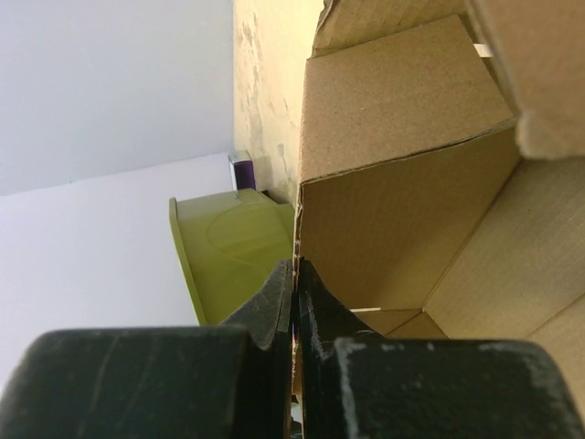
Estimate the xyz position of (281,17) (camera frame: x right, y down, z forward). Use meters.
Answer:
(-0.019, -0.215, 0.370)

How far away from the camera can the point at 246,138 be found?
0.723 metres

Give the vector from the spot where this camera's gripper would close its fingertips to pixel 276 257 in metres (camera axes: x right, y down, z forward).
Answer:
(-0.030, 0.026, 0.340)

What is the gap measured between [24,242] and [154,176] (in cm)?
30.3

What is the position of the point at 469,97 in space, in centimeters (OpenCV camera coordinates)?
(4.7, -3.6, 9.9)

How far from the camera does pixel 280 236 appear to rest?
0.491 metres

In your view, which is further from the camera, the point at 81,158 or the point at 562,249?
the point at 81,158

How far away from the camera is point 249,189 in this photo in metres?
0.636

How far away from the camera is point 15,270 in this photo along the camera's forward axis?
0.733 m

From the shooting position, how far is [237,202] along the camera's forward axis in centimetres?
53.8

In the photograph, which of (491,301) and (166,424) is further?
(491,301)

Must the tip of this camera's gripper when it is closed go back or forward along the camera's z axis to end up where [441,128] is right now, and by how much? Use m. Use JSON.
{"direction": "back", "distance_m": 0.052}

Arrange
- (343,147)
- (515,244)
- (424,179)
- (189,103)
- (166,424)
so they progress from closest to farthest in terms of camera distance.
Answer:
(166,424), (343,147), (424,179), (515,244), (189,103)

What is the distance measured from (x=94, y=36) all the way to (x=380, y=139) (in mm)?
579

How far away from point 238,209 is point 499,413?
0.493 m

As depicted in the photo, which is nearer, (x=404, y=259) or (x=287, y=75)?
(x=404, y=259)

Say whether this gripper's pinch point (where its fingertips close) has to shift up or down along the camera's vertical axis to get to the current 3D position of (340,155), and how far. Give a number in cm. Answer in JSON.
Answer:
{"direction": "up", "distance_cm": 3.8}

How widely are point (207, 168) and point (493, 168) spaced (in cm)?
82.0

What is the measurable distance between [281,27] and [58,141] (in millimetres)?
531

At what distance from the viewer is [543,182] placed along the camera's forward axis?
0.141m

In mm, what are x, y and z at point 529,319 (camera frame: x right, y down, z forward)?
(106, 44, 165)

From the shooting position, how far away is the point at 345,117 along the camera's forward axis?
107 millimetres

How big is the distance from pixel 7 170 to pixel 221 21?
0.516 metres

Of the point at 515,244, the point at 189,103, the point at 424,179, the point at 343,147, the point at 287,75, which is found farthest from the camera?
the point at 189,103

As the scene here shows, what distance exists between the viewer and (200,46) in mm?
595

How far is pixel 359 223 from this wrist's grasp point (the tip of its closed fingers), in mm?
33

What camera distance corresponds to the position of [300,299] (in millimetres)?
103
